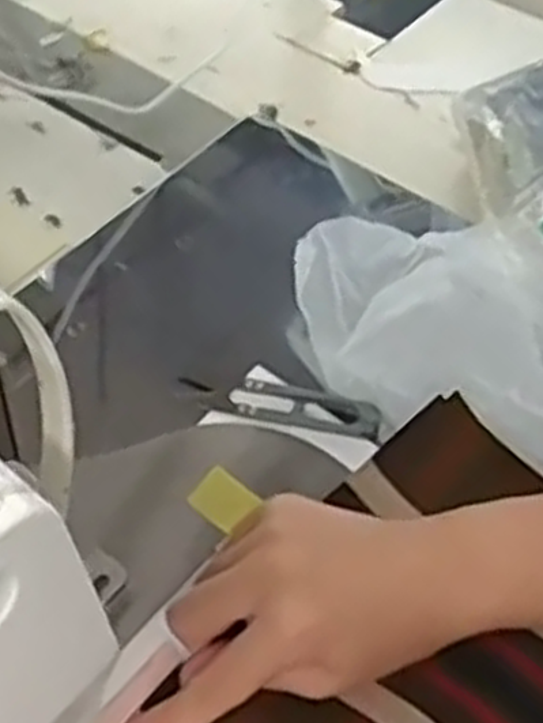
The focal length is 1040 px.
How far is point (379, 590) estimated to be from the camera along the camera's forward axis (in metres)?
0.417

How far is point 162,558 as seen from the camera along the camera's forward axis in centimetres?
49.3

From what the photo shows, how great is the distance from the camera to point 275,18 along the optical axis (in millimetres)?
767

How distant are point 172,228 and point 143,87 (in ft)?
0.576

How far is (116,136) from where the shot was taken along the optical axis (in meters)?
0.657

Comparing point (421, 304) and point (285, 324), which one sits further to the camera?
point (285, 324)

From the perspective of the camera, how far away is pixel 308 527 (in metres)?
0.433

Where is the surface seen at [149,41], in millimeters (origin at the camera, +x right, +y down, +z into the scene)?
(-92, -241, 762)

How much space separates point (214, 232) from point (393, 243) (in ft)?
0.362

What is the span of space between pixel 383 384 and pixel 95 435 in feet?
0.509

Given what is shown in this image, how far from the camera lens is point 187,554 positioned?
49.7 cm

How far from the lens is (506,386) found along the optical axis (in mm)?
506

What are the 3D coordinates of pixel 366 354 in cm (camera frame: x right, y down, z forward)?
(4.6, -0.4, 52.1)

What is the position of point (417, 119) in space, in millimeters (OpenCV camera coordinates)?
(97, -162, 695)

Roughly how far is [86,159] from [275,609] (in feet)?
1.106

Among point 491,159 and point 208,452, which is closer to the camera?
point 208,452

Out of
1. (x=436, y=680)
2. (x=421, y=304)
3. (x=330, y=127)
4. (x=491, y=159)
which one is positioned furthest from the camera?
(x=330, y=127)

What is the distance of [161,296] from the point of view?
58.3 cm

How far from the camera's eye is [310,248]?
540 millimetres

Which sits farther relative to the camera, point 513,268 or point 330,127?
point 330,127

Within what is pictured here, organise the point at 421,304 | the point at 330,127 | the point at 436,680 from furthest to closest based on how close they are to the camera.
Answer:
the point at 330,127 > the point at 421,304 > the point at 436,680

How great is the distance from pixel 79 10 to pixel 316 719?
0.577m

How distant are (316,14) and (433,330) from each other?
37.4 cm
